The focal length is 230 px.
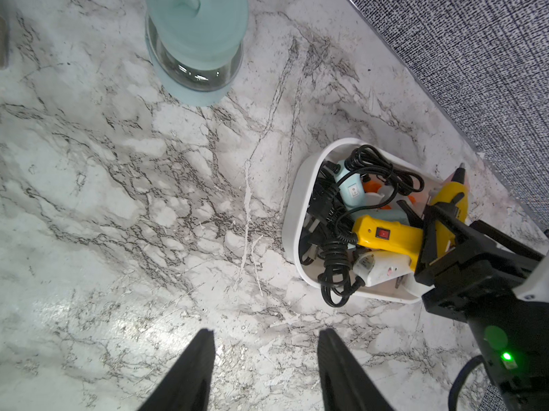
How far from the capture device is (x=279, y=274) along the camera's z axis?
1.032 feet

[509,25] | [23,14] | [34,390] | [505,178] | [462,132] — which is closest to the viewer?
[23,14]

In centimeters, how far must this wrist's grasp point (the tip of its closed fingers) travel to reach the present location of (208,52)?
16.6

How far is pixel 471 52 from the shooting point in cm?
32.9

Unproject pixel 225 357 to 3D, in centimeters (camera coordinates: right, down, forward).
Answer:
(-6.6, 18.8, 29.8)

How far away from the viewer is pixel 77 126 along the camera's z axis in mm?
212

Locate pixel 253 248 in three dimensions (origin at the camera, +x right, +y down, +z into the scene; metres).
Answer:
(-0.027, 0.053, 0.296)

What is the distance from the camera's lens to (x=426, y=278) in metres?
0.204

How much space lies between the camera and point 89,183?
220 mm

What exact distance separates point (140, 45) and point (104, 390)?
1.152 feet

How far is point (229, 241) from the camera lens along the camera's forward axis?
0.282 meters

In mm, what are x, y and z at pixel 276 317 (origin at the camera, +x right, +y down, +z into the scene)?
(1, 147, 320)

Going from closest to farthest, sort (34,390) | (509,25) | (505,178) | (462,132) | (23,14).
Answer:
(23,14) → (34,390) → (509,25) → (462,132) → (505,178)

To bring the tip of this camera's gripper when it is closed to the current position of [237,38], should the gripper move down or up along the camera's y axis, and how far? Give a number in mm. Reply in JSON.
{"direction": "up", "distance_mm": 161}

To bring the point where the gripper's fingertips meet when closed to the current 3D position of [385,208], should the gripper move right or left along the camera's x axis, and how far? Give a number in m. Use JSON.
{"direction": "right", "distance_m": 0.131}

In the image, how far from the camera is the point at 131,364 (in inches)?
10.01

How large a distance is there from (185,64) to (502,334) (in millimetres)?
282

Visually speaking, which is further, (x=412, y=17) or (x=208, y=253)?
(x=412, y=17)

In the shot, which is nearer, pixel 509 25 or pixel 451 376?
pixel 509 25

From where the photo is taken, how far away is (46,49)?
0.197 meters

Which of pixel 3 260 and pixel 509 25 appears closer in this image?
pixel 3 260

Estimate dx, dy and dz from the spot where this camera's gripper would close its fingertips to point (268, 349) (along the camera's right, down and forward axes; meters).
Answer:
(-0.004, 0.138, 0.227)

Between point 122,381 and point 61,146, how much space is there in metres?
0.248

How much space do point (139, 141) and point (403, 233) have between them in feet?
0.935

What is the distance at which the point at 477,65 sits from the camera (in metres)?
0.341

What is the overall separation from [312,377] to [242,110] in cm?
37.8

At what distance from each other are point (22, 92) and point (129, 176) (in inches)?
4.13
